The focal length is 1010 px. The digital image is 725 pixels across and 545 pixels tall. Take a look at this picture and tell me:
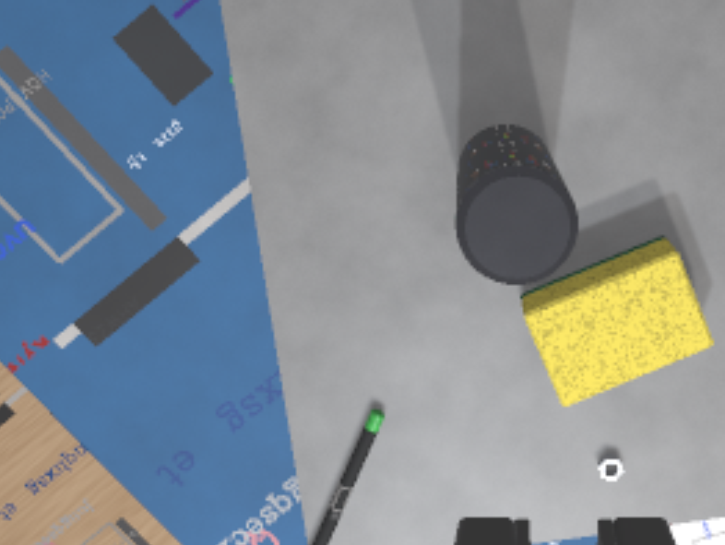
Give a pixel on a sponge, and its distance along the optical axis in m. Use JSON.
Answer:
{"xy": [615, 319], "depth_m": 0.537}

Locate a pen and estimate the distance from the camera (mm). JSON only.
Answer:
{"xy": [344, 491], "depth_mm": 609}

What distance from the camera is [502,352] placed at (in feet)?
1.924

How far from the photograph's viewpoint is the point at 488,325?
1.912ft

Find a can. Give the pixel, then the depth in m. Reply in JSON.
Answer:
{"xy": [513, 206], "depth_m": 0.426}

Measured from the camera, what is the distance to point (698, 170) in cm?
54.6

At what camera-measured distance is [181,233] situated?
585 mm

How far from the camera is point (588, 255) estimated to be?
0.566 metres
